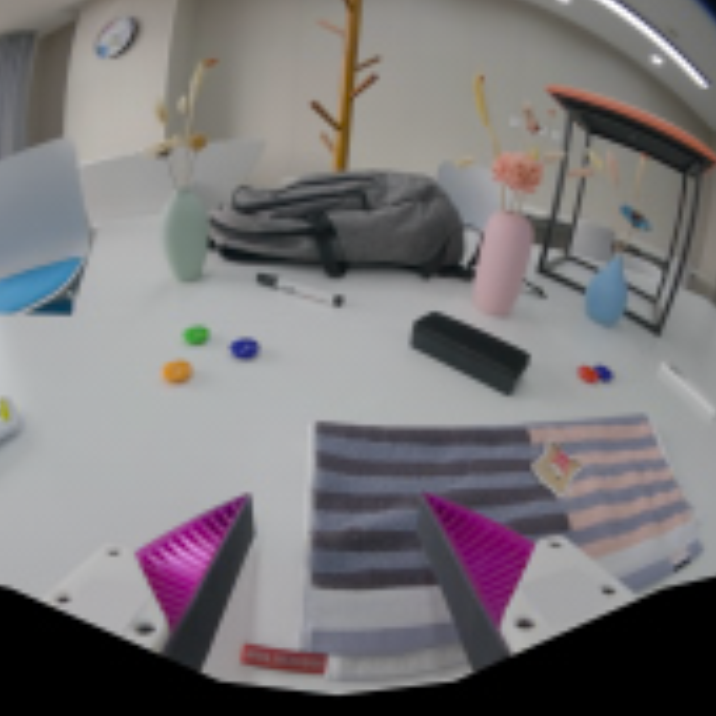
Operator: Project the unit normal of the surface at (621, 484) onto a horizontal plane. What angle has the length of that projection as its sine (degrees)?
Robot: 4
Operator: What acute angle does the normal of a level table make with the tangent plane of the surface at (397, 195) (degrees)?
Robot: 53
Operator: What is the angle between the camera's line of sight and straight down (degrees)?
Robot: 58
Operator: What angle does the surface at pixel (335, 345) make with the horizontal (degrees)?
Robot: 0
